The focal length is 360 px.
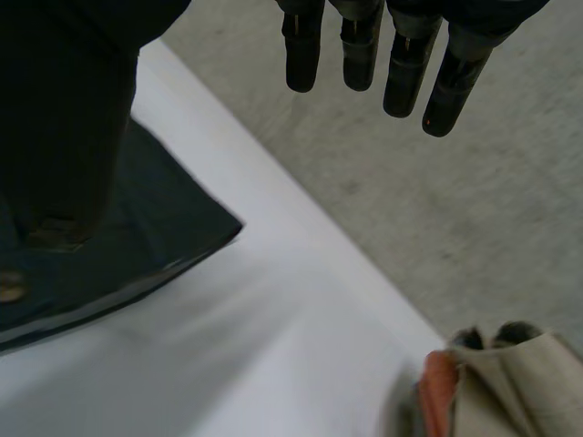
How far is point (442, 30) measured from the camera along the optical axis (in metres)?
0.578

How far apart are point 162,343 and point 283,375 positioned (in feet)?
0.344

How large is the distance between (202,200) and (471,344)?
0.289 m

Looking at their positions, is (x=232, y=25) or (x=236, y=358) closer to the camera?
(x=236, y=358)

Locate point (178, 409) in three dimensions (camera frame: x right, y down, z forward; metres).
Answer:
(-0.064, 0.113, 0.208)

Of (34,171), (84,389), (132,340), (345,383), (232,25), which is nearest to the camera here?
(34,171)

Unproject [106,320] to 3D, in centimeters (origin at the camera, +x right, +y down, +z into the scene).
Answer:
(-11.1, 6.4, 21.7)

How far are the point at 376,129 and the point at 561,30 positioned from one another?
0.962ft

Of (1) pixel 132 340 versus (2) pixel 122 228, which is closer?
(1) pixel 132 340

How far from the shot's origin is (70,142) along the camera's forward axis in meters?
0.074

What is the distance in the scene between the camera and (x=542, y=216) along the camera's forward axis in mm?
555

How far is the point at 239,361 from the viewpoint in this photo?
26.5 cm

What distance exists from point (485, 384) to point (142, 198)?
296 mm

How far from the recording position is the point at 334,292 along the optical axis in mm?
458

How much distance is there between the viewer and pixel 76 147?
0.246 ft

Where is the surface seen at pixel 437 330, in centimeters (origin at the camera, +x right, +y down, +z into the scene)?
(26.7, 20.5, 63.7)

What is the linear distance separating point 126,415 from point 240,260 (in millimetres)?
190

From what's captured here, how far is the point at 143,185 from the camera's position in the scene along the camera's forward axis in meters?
0.314

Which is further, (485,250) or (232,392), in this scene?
(485,250)

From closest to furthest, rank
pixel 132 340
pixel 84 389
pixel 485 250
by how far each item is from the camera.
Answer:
1. pixel 84 389
2. pixel 132 340
3. pixel 485 250

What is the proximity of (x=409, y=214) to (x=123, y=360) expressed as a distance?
1.749ft

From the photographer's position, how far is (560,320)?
56.3cm

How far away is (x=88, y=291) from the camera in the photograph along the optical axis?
20.8 cm
